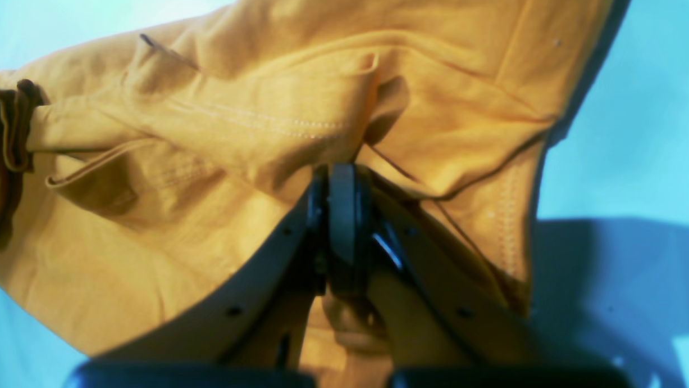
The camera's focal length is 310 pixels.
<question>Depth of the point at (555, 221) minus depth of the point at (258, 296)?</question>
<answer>4.1 centimeters</answer>
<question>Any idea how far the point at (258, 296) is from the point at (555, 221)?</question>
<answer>9.8 centimeters</answer>
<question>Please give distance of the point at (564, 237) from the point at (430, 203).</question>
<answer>4.5 centimeters</answer>
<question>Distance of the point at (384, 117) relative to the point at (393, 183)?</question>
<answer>2.7 centimeters</answer>
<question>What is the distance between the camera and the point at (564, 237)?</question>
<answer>10.3 centimeters</answer>
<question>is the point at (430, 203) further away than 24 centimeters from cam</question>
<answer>no</answer>
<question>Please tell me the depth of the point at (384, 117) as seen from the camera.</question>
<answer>12.3 centimeters</answer>
